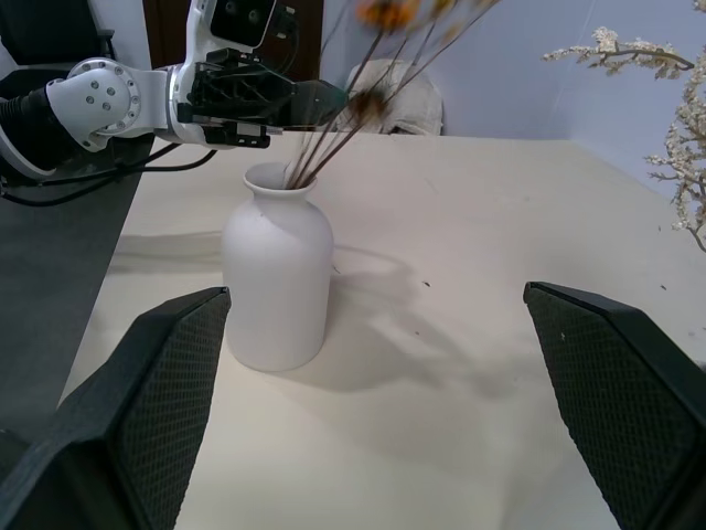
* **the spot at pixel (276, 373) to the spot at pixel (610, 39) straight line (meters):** 0.284
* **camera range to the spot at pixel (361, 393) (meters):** 0.319
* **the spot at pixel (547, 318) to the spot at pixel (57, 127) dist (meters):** 0.365
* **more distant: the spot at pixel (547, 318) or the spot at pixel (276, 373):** spot at pixel (276, 373)
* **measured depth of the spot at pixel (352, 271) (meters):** 0.436
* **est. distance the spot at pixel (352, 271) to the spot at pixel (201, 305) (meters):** 0.354
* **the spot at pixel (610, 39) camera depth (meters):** 0.200
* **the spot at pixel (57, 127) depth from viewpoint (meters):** 0.323
